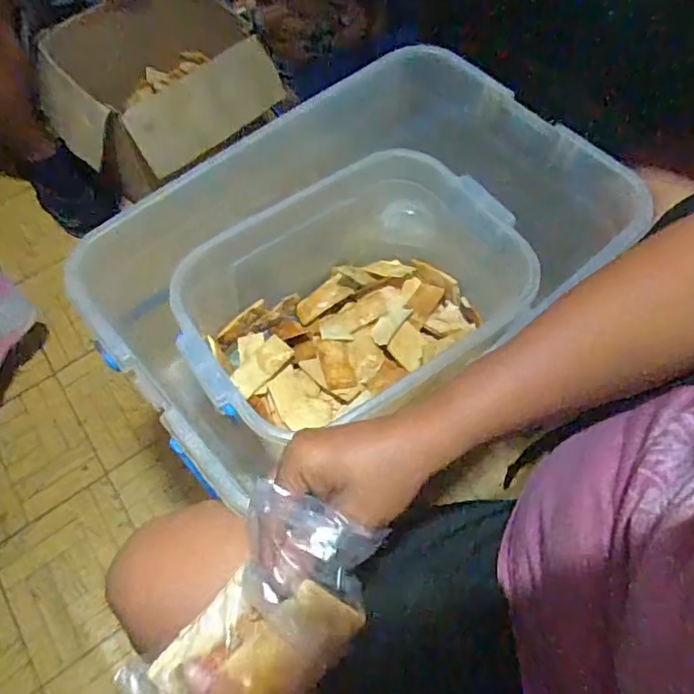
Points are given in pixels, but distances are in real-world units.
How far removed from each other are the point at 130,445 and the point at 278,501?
0.743 meters

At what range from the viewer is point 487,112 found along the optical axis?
0.648 metres

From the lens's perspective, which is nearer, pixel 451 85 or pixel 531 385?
pixel 531 385

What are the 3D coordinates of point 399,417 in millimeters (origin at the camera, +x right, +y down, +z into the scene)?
(30, 40, 346)

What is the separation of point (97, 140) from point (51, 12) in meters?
0.381

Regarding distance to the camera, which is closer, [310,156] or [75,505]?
[310,156]

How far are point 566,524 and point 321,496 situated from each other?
142 mm

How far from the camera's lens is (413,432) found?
0.339m

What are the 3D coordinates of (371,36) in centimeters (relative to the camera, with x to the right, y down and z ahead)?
(6.3, -81.9, 155.1)

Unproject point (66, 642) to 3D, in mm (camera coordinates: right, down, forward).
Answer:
(-407, 428, 846)

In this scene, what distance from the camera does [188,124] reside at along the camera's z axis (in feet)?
3.448

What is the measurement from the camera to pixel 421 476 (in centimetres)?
33.4

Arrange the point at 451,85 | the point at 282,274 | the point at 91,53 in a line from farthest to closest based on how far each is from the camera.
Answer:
the point at 91,53, the point at 282,274, the point at 451,85

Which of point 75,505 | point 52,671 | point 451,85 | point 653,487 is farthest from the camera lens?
point 75,505

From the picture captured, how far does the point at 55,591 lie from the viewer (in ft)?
2.849

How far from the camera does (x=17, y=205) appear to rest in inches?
47.95

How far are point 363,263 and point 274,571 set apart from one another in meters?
0.534

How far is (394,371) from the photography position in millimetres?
694

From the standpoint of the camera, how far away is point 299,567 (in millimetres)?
322

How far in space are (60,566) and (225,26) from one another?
1071 millimetres

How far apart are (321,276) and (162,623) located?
18.96 inches

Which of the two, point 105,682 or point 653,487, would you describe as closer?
point 653,487

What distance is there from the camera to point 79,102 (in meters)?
0.986
